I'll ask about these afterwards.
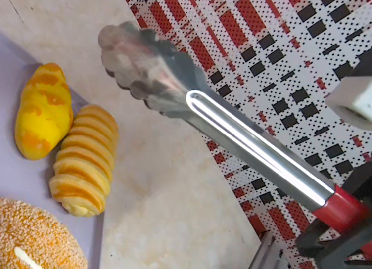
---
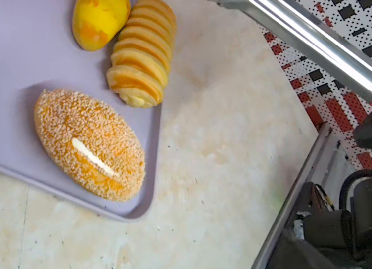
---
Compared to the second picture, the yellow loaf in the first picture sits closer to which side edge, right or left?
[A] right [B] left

B

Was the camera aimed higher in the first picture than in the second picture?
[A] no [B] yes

B

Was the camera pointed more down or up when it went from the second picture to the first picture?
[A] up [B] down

A

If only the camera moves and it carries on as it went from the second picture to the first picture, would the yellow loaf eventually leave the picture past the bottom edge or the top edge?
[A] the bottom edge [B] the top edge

A

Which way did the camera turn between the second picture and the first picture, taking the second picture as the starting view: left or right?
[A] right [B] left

A

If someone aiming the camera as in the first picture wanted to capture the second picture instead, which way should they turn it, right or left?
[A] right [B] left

B

